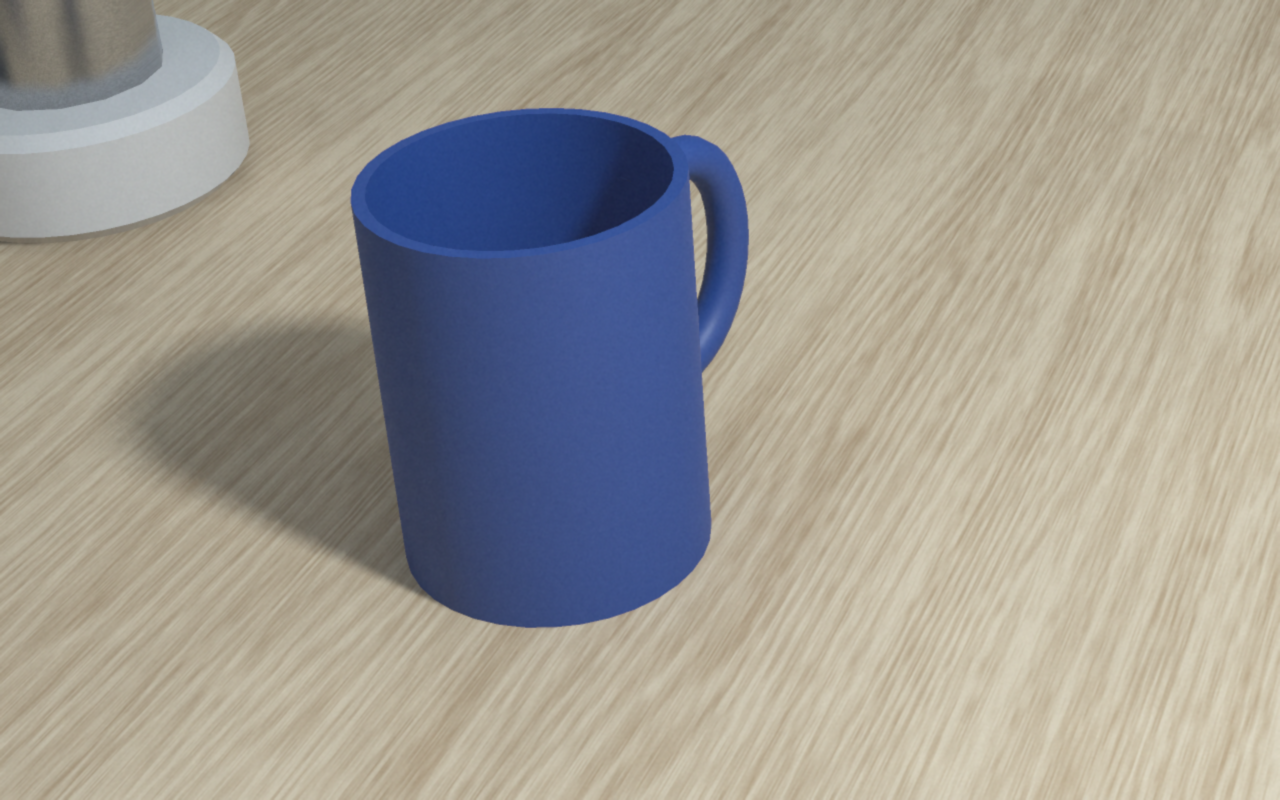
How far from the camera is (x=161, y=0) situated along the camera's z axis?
0.806 m

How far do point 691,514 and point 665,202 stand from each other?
76 mm

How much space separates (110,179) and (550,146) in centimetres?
20.3

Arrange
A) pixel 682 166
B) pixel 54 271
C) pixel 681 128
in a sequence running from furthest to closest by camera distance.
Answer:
1. pixel 681 128
2. pixel 54 271
3. pixel 682 166

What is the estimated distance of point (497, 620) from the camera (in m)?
0.465

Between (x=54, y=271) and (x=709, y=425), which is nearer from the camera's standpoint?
(x=709, y=425)

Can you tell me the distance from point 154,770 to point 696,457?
131 millimetres

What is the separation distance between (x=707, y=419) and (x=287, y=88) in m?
0.262

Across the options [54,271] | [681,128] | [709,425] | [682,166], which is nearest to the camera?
[682,166]

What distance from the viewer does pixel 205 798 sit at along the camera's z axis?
1.393 ft

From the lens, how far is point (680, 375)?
45.2 cm

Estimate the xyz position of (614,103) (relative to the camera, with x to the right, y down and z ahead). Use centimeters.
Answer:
(-0.8, -9.6, 69.6)

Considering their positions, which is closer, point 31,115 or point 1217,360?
point 1217,360

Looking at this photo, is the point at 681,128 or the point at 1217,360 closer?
the point at 1217,360

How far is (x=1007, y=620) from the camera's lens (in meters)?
0.455

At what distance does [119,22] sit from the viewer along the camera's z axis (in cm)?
63.4

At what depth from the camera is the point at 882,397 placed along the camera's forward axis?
53.3 cm

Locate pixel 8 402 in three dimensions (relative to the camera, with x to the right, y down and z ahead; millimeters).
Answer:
(-164, 1, 561)

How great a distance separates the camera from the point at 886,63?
27.89 inches

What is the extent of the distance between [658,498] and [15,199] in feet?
0.866

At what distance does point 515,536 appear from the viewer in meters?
0.452

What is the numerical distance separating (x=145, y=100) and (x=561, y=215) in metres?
0.203

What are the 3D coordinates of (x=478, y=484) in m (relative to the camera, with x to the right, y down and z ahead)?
(-0.033, 0.018, 0.447)
